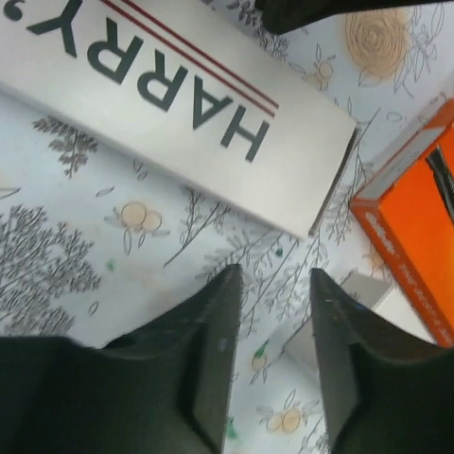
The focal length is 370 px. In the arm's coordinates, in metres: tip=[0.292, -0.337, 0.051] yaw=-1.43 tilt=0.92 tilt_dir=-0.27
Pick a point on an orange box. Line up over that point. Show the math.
Orange box: at (448, 212)
Spot straight below the gripper: (246, 264)
Gap right in the image ≈ 0.108 m
Gap up in the image ≈ 0.025 m
Image right, in the arm's axes = (cos(yaw), sin(yaw)) = (cos(-1.43), sin(-1.43)) = (0.140, -0.990)
Image up, in the arm's axes = (-sin(yaw), cos(yaw)) = (0.990, 0.140)
Move = gap right × image right + gap up × image up = 0.108 × (0.140, -0.990) + 0.025 × (0.990, 0.140) = (0.040, -0.103) m
Target = tip + move = (0.292, -0.337) + (0.040, -0.103) = (0.332, -0.440) m
Distance to move = √(0.040² + (-0.103)²) = 0.110 m
Lined up before the move (within 0.02 m)? 0.110 ≥ 0.02, so no
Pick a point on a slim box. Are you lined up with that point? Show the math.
Slim box: at (158, 78)
Spot straight below the gripper: (246, 264)
Gap right in the image ≈ -0.045 m
Gap up in the image ≈ 0.069 m
Image right, in the arm's axes = (cos(yaw), sin(yaw)) = (cos(-1.43), sin(-1.43)) = (0.140, -0.990)
Image up, in the arm's axes = (-sin(yaw), cos(yaw)) = (0.990, 0.140)
Move = gap right × image right + gap up × image up = -0.045 × (0.140, -0.990) + 0.069 × (0.990, 0.140) = (0.062, 0.054) m
Target = tip + move = (0.292, -0.337) + (0.062, 0.054) = (0.354, -0.283) m
Distance to move = √(0.062² + 0.054²) = 0.082 m
Lined up (within 0.02 m)? 0.082 ≥ 0.02, so no
